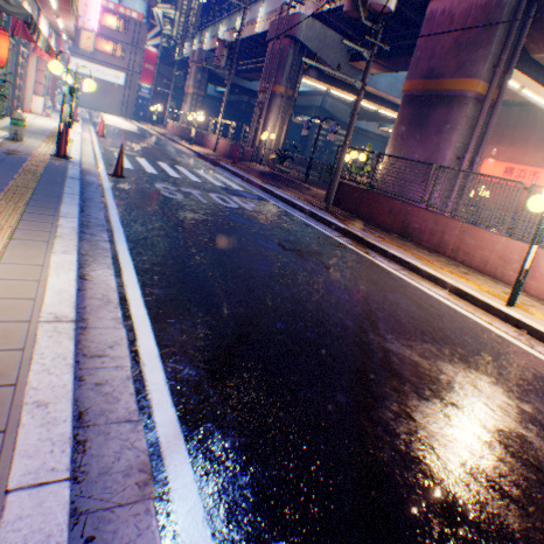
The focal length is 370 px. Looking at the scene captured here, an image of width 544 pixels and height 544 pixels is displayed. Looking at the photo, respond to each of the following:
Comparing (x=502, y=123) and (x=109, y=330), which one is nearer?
(x=109, y=330)

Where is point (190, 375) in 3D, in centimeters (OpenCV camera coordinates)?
(-61, 77, 303)

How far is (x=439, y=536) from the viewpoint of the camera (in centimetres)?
221

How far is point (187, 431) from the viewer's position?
251 cm

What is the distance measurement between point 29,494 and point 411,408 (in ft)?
8.88

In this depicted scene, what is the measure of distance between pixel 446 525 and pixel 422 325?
317 cm

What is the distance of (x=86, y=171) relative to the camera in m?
9.42

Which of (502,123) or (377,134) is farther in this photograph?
(377,134)

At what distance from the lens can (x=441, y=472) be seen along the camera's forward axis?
2665 millimetres

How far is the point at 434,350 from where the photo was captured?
4482 mm

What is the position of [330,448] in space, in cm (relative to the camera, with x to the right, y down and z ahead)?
(41, 117, 264)

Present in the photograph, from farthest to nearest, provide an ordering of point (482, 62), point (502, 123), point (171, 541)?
1. point (502, 123)
2. point (482, 62)
3. point (171, 541)

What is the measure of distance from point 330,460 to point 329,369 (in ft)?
3.52

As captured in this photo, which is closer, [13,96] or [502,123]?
[13,96]

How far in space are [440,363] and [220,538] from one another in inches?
123

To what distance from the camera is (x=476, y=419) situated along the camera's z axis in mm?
3347

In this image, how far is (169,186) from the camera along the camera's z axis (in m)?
10.4

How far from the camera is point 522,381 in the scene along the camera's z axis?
427 centimetres

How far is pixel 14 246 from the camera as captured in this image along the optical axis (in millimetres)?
3904

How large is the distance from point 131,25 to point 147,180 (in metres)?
46.3

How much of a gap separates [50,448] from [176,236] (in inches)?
180

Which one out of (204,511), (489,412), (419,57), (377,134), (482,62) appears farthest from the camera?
(377,134)

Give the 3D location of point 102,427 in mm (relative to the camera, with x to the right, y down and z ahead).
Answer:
(-975, 887, 2374)
